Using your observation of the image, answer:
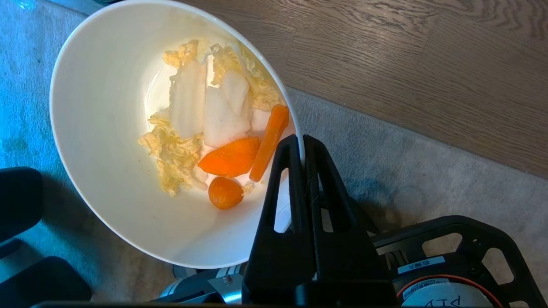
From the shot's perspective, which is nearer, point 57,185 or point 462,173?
point 462,173

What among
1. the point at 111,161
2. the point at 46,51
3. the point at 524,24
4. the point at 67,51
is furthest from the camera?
the point at 46,51

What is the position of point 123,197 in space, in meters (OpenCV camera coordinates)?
(-0.080, 0.023, 0.152)

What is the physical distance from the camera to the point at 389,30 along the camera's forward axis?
0.66m

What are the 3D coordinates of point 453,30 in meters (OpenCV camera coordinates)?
(0.405, -0.278, 0.629)

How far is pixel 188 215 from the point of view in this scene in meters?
0.16

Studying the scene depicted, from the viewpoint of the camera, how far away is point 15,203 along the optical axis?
3.234 feet

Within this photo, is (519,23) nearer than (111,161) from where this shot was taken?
No

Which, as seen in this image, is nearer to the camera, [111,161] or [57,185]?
[111,161]

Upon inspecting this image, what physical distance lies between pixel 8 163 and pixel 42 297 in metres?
0.51

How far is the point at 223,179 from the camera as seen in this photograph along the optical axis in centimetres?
16.4

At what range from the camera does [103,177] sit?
0.488 ft

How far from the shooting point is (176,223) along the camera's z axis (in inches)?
6.20

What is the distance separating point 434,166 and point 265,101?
2.296ft

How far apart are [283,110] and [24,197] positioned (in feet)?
4.12

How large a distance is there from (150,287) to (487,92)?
122.2 centimetres

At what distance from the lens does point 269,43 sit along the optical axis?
0.74m

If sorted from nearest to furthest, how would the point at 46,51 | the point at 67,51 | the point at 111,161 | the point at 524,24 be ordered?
the point at 67,51 → the point at 111,161 → the point at 524,24 → the point at 46,51

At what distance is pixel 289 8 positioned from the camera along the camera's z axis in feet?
2.31

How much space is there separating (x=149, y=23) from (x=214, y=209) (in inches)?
3.97

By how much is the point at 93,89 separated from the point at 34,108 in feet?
3.67

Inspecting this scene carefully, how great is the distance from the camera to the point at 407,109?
694 millimetres

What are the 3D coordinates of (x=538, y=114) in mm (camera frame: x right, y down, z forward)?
(600, -89, 628)
